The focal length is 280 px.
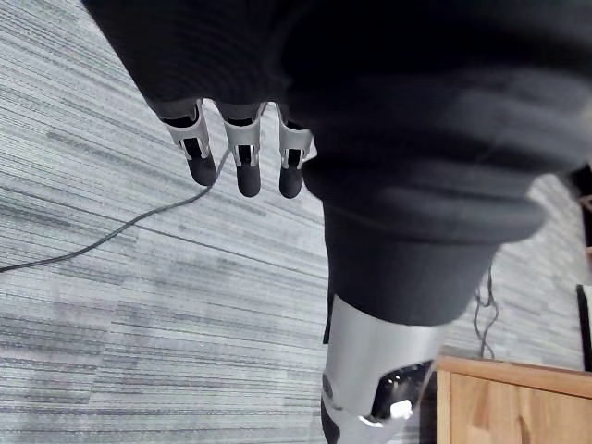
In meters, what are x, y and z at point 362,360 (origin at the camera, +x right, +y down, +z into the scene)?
(0.013, 0.028, 0.060)

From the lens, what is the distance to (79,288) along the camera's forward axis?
1.486 feet

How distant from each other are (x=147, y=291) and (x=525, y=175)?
56.5 cm

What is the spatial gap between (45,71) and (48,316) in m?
0.412

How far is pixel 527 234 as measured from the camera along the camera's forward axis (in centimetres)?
6.4

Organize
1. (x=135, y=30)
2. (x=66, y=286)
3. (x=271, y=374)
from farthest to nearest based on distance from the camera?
1. (x=271, y=374)
2. (x=66, y=286)
3. (x=135, y=30)

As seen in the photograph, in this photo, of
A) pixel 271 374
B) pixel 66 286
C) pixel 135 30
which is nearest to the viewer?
pixel 135 30

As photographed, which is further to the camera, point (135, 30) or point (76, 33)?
point (76, 33)

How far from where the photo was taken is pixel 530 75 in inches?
1.72

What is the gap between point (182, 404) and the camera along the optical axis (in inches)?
19.73

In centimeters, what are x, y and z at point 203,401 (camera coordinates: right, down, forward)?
(-18.4, 31.7, 52.0)

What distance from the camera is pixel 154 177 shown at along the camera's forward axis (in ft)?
1.775

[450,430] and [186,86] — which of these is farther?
[450,430]

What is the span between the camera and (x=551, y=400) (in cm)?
55.0

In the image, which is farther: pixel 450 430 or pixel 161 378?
pixel 450 430

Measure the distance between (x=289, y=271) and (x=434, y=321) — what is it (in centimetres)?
60.6

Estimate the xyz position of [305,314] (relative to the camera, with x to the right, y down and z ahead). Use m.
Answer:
(0.006, 0.200, 0.669)

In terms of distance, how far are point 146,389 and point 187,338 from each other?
3.86 inches

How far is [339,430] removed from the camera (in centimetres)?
6.2

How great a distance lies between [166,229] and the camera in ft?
1.763

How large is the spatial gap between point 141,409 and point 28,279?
272mm

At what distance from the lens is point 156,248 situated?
523mm
